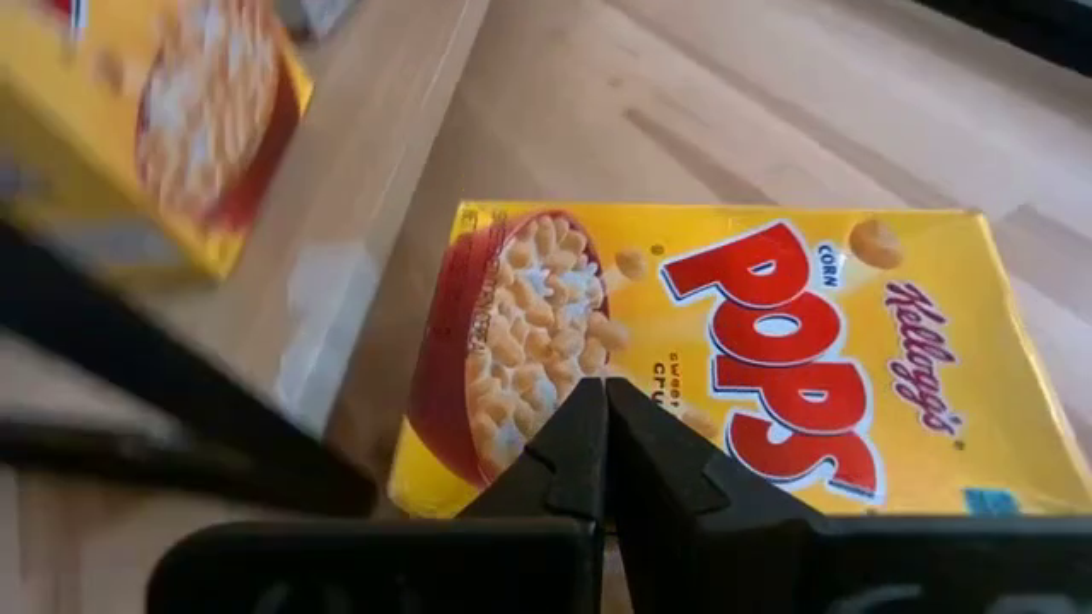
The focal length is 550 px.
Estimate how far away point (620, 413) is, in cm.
8.8
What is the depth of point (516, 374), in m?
0.113
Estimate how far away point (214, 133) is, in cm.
12.2
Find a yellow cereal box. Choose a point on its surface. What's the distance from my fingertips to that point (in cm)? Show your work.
Where the fingertips would meet: pixel (612, 402), depth ≈ 10.9 cm
Yellow cereal box: pixel (813, 330), depth ≈ 11.3 cm
Forward = object depth - fingertip depth = 11.3 - 10.9 = 0.4 cm
Right of the fingertips ≈ 4.2 cm
Down from the fingertips ≈ -1.4 cm
Total distance = √(forward² + right² + down²) = √(0.4² + 4.2² + (-1.4)²) = 4.4 cm
